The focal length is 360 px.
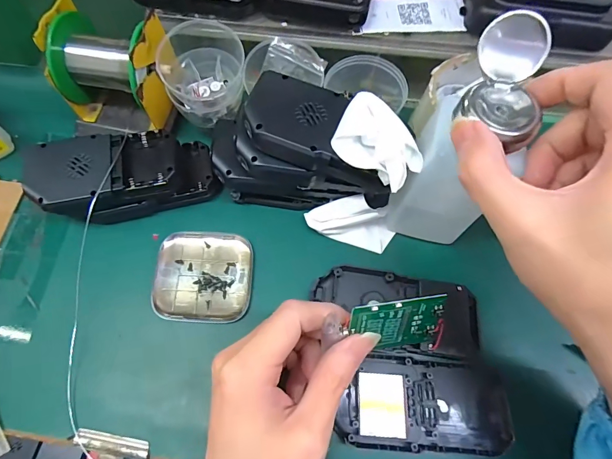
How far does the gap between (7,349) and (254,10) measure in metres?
0.328

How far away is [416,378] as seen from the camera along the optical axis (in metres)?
0.261

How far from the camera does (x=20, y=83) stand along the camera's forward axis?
34.3cm

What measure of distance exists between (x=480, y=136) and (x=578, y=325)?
9.5 cm

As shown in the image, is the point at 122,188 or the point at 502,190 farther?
the point at 122,188

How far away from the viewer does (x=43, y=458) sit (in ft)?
1.408

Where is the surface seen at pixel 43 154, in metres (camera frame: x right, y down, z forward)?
(-0.203, -0.058, 0.262)

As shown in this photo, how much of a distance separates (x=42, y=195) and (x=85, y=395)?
5.77 inches

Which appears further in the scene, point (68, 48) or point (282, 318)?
point (68, 48)

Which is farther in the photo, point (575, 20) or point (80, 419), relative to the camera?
point (575, 20)

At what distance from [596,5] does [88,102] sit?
415 millimetres

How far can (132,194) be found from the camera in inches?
10.30

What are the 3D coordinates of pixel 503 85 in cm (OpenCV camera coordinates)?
(10.4, -7.7, 20.7)

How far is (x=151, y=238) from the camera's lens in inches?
11.24

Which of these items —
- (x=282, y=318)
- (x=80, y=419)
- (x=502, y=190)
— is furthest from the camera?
(x=80, y=419)

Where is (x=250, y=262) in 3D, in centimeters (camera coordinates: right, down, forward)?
(-4.4, 2.6, 27.9)

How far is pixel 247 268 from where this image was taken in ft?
0.914

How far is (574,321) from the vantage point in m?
0.175

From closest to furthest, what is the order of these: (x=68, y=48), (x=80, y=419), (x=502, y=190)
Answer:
1. (x=502, y=190)
2. (x=80, y=419)
3. (x=68, y=48)

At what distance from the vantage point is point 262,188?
0.283 metres

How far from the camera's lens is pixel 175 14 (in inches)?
11.68

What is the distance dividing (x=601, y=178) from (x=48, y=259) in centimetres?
35.1

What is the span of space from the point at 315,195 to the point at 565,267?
164 millimetres
